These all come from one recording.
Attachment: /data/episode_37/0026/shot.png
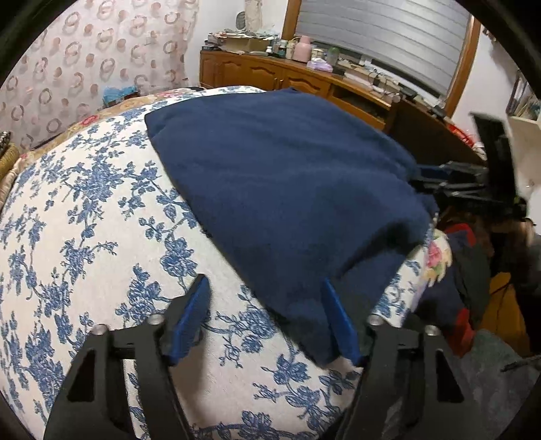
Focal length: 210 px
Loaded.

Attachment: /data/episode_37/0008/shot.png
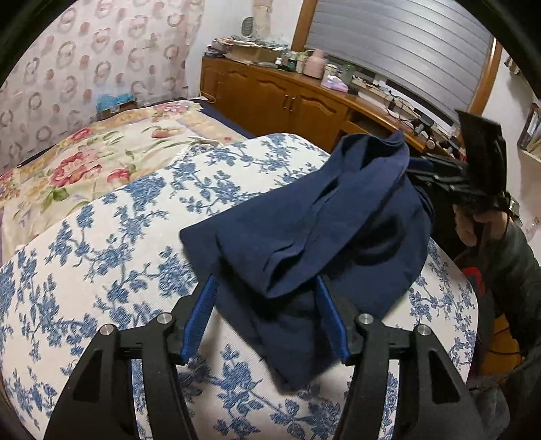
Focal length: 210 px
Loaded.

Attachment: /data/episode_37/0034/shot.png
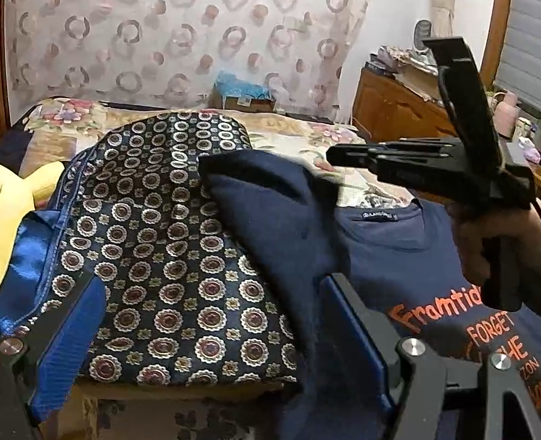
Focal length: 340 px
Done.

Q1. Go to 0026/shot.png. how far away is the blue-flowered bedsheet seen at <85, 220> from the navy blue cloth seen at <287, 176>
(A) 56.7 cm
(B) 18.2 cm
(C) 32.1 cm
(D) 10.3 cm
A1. (B)

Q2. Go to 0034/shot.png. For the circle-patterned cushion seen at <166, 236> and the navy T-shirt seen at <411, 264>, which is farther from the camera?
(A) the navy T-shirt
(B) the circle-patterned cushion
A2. (A)

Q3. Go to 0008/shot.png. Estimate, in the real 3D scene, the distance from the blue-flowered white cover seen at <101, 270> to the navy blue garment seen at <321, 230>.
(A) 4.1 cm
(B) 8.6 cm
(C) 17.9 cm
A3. (C)

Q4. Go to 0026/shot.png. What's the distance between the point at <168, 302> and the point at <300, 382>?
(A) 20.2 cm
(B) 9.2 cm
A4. (B)

